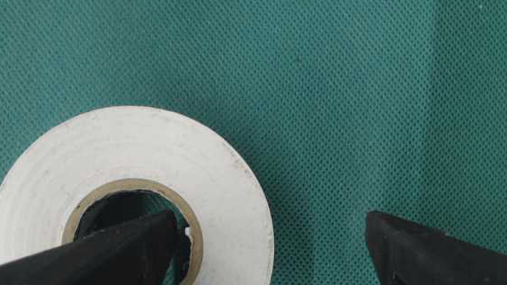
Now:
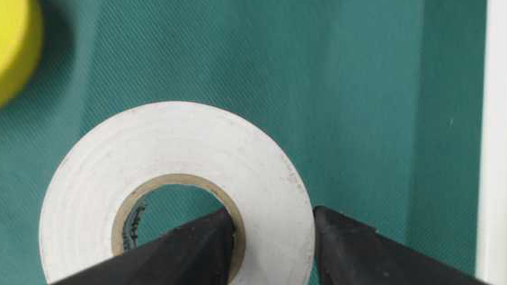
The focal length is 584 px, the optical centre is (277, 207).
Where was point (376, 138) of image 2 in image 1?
[383, 30]
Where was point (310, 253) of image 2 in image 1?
moved
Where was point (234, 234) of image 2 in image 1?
moved
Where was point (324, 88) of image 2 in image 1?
out of view
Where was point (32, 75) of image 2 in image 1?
out of view
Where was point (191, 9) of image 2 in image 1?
out of view
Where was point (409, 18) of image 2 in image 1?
out of view
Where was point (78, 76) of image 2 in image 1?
out of view
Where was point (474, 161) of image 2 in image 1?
out of view
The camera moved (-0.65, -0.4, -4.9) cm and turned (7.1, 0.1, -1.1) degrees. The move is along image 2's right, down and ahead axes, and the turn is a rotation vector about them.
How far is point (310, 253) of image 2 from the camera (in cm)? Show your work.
In image 1: it moved, so can't triangulate
Depth by eye ≈ 15.8 cm
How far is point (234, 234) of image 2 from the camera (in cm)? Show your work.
In image 1: it moved, so can't triangulate
Depth by eye ≈ 15.8 cm
